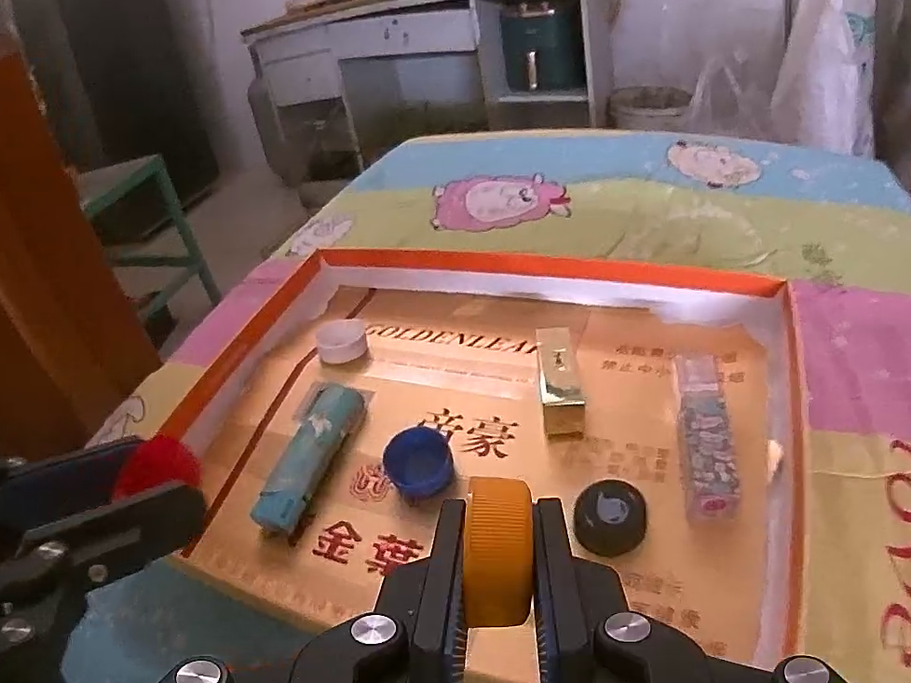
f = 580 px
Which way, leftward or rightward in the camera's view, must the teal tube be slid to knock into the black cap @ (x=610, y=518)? rightward
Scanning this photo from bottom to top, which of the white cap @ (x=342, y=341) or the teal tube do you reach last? the white cap
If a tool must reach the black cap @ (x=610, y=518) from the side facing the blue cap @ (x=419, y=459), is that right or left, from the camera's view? left
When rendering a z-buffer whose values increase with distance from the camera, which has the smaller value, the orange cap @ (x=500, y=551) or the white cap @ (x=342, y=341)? the orange cap
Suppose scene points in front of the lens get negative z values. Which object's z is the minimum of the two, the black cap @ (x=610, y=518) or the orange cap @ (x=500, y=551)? the black cap
